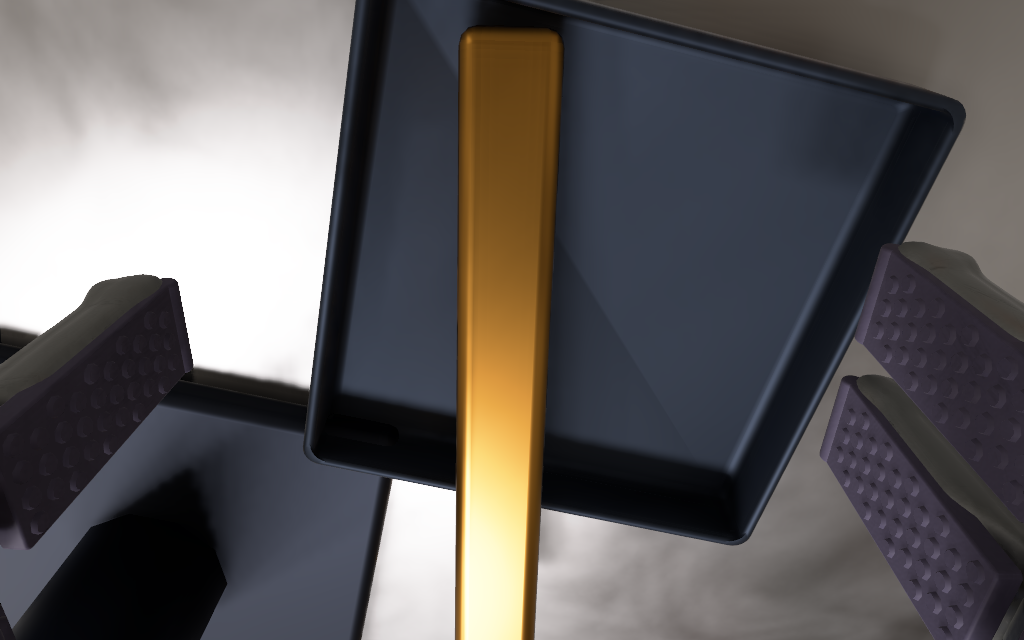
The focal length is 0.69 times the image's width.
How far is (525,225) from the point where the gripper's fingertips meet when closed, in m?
0.035

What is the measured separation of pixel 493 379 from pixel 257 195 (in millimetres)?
79

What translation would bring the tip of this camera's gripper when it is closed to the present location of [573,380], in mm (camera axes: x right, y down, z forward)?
(17, 14, 75)

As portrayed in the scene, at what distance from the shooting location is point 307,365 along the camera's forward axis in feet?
0.686

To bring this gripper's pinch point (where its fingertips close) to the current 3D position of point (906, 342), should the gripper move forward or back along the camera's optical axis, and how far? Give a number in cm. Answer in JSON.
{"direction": "back", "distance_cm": 1.9}

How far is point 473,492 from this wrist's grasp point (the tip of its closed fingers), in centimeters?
6.2

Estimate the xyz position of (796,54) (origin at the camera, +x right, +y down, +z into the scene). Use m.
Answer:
(0.065, -0.061, 0.163)

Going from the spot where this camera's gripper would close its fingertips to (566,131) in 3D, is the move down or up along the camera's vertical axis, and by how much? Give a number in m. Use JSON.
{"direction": "up", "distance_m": 0.049}

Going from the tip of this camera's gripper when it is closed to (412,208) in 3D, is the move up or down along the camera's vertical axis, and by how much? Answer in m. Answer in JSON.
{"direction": "up", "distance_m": 0.032}

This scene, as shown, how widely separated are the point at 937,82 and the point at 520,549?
0.152 metres

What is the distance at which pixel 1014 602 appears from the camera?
0.317ft

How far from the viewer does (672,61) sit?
0.165 metres

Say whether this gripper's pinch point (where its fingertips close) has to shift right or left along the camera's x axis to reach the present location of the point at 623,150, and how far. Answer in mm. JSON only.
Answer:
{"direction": "right", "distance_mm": 26}

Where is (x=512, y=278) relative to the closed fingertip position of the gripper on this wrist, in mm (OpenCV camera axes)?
(-1, -13, 29)

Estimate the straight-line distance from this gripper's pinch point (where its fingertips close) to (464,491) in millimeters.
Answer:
63

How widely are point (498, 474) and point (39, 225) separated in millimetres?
139

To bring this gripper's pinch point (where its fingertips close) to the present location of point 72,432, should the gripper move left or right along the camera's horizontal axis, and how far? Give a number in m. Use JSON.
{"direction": "left", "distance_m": 0.062}

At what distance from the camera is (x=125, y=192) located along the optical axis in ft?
0.611

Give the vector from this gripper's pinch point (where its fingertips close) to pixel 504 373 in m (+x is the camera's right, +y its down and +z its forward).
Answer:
(-0.003, 0.009, 0.037)

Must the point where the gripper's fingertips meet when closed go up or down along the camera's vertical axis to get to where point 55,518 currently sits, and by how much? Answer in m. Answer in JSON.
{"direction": "down", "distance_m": 0.024}
